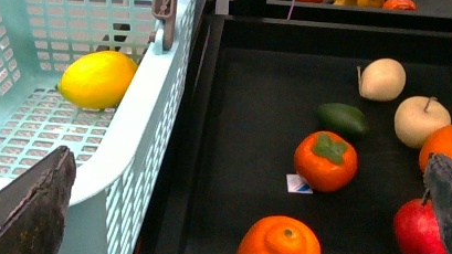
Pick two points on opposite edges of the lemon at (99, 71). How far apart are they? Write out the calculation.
Actual size ≈ 7.2 cm
Endpoints: (82, 107), (110, 50)
Size in the image = √((110 − 82)² + (107 − 50)²) = 64 px
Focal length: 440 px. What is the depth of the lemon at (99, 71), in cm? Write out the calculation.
Depth = focal length × actual size / size in the image = 440 × 7.2 / 64 = 49.5 cm
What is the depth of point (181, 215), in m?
0.499
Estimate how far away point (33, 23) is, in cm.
54.4
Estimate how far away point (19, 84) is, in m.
0.547
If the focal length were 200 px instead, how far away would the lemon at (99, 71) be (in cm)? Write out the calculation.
Depth = focal length × actual size / size in the image = 200 × 7.2 / 64 = 22.5 cm
